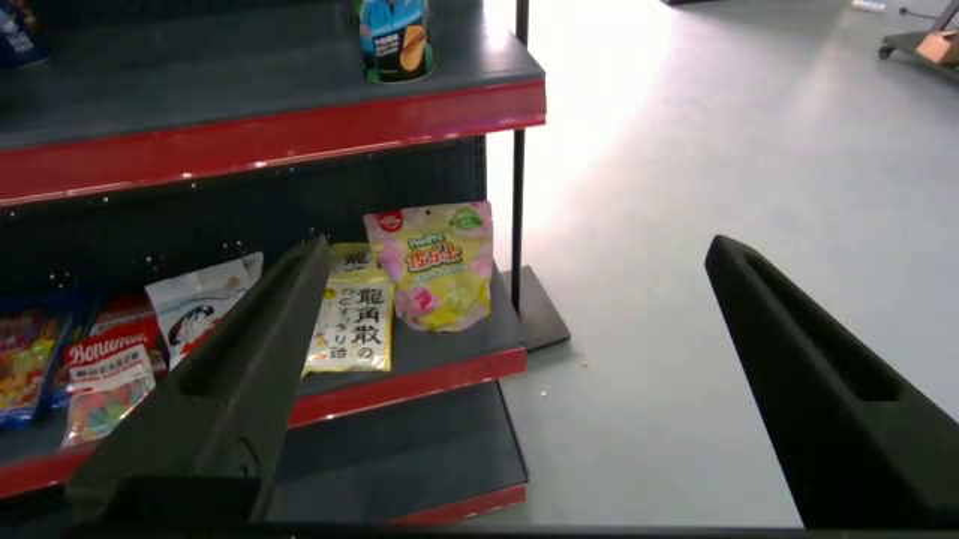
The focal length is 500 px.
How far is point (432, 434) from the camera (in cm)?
108.0
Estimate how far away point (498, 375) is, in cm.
75.7
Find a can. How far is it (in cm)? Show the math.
Location: (394, 36)
Edges: (361, 43), (427, 36)
Size in the image = √((427 - 361)² + (43 - 36)²) = 66 px
Actual size ≈ 5.5 cm
Distance from the camera = focal length × actual size / size in the image = 500 × 5.5 / 66 = 41.7 cm
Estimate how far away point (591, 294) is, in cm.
157.1
